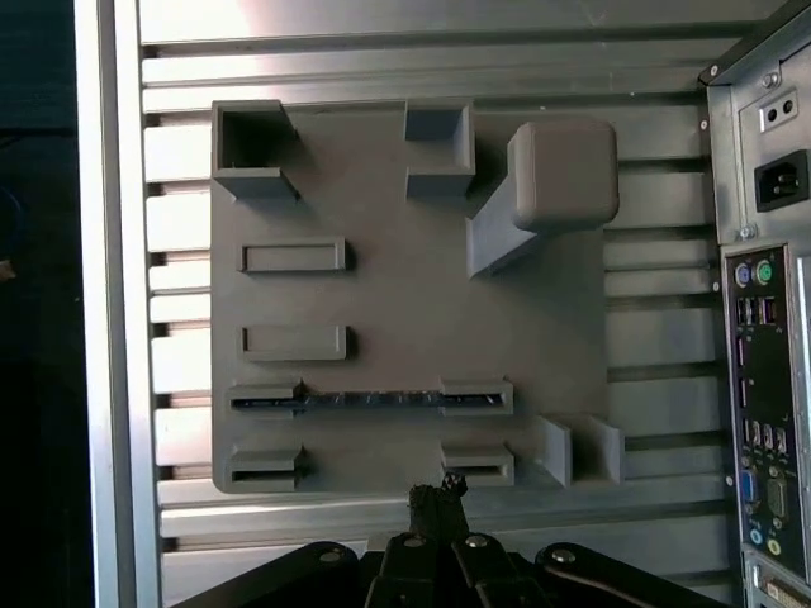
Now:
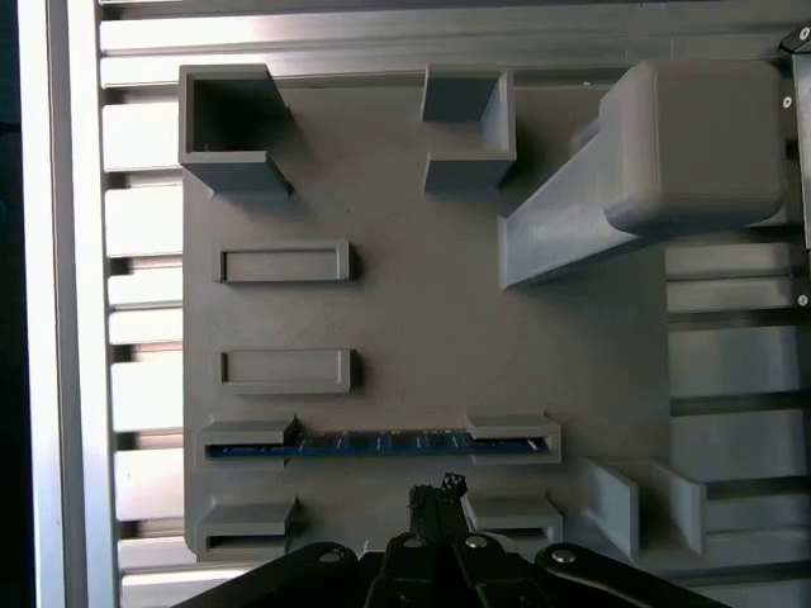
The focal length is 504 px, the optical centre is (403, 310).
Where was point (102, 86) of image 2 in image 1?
[143, 112]
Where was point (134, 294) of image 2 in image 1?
[171, 281]
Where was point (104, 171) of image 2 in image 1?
[145, 182]
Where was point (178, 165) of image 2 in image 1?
[207, 177]
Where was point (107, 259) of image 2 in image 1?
[148, 253]
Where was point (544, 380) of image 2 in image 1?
[504, 351]
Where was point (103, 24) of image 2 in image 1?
[144, 62]
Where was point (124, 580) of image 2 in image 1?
[163, 514]
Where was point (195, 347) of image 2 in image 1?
[221, 324]
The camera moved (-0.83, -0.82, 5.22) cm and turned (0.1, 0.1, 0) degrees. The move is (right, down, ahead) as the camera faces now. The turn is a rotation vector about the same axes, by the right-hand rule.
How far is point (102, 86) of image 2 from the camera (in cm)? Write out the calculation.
Match in image 1: (143, 112)
Lens distortion: small
With the camera's turn undone = (143, 112) rotated by (-0.1, -0.1, 0) degrees = (142, 113)
Parallax in x = 142 - 102 = 40 px
Pixels from centre = 142 - 403 = -261 px
Depth = (focal length * move right - pixels from centre * move ahead) / parallax = (504 * (-0.83) - (-261) * 5.22) / 40 = (-418.32 - (-1362.42)) / 40 = 944.1 / 40 = 23.6 cm
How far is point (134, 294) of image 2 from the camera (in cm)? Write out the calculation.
Match in image 1: (171, 281)
Lens distortion: small
With the camera's turn undone = (171, 281) rotated by (-0.1, -0.1, 0) degrees = (170, 282)
Parallax in x = 170 - 134 = 36 px
Pixels from centre = 170 - 403 = -233 px
Depth = (focal length * move right - pixels from centre * move ahead) / parallax = (504 * (-0.83) - (-233) * 5.22) / 36 = (-418.32 - (-1216.26)) / 36 = 797.94 / 36 = 22.2 cm
